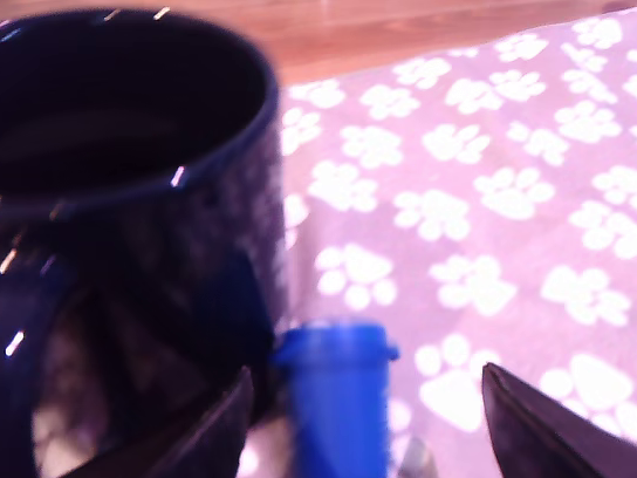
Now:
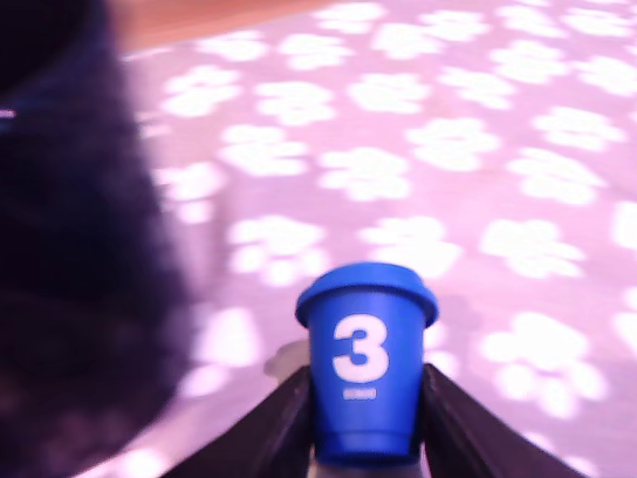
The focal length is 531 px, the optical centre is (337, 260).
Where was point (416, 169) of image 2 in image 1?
[478, 214]
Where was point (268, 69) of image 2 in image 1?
[349, 116]
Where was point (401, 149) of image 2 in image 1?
[464, 195]
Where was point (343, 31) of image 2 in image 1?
[416, 85]
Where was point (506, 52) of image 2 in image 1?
[566, 113]
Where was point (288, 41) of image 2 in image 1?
[367, 92]
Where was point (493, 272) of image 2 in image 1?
[549, 314]
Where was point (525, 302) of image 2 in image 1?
[577, 344]
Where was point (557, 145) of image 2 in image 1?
[612, 203]
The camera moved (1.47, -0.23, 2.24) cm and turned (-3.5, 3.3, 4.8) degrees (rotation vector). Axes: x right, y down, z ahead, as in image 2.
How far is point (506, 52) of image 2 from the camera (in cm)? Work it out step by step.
In image 1: (566, 113)
Lens distortion: small
Without the rotation = (566, 113) rotated by (3.5, -3.3, -4.8) degrees = (520, 64)
Shift in x = 520 - 506 = 14 px
Pixels from centre = 520 - 337 = 183 px
Depth = (focal length * move right - pixels from centre * move ahead) / shift = (531 * 1.47 - 183 * 2.24) / 14 = (780.57 - 409.92) / 14 = 370.65 / 14 = 26.5 cm
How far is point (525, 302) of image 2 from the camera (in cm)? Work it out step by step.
In image 1: (577, 344)
Lens distortion: small
Without the rotation = (577, 344) rotated by (3.5, -3.3, -4.8) degrees = (544, 291)
Shift in x = 544 - 525 = 19 px
Pixels from centre = 544 - 337 = 207 px
Depth = (focal length * move right - pixels from centre * move ahead) / shift = (531 * 1.47 - 207 * 2.24) / 19 = (780.57 - 463.68) / 19 = 316.89 / 19 = 16.7 cm
